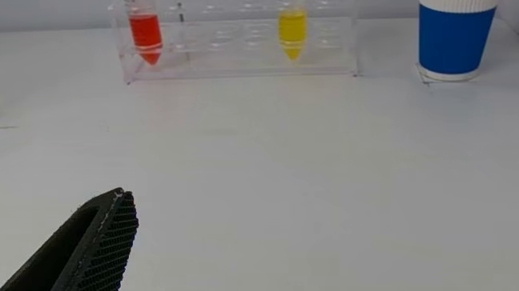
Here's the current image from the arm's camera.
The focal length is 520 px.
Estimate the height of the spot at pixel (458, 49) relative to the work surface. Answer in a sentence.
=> Measured up from the work surface, the spot at pixel (458, 49) is at 3.4 centimeters.
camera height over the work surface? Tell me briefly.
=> The camera is 21.6 centimeters above the work surface.
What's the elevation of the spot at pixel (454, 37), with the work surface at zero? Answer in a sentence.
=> Relative to the work surface, the height of the spot at pixel (454, 37) is 4.6 centimeters.
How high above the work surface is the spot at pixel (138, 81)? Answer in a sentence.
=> The spot at pixel (138, 81) is 0.0 centimeters above the work surface.
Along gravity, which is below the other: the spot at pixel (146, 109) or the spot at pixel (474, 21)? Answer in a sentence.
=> Of the spot at pixel (146, 109) and the spot at pixel (474, 21), the spot at pixel (146, 109) is lower.
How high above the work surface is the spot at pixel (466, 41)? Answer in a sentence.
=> Measured up from the work surface, the spot at pixel (466, 41) is at 4.1 centimeters.
